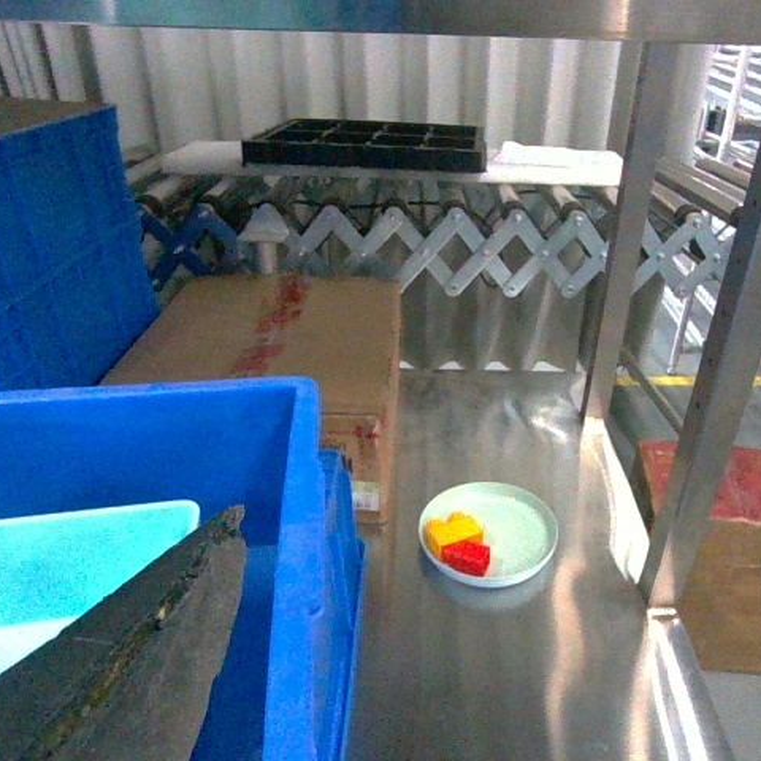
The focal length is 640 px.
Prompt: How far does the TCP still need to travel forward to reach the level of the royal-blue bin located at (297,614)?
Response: Estimated 13.6 centimeters.

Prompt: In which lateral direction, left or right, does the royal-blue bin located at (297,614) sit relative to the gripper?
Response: Confirmed: left.

